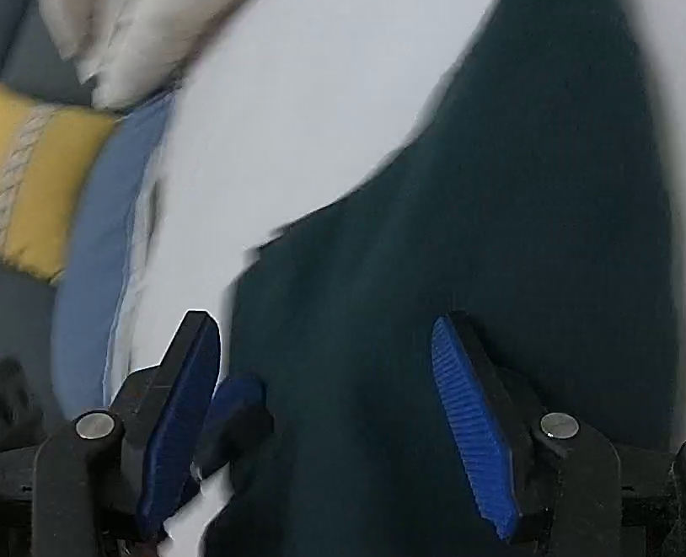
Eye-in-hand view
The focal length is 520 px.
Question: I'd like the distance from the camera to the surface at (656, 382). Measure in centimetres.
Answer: 11.0 cm

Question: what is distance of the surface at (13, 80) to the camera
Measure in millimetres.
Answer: 1133 mm

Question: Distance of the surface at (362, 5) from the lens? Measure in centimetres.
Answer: 29.3 cm

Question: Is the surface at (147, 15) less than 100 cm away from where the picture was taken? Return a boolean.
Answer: True

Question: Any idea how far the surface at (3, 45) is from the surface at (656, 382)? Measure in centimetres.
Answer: 157.7 cm

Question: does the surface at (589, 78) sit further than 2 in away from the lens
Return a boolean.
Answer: True

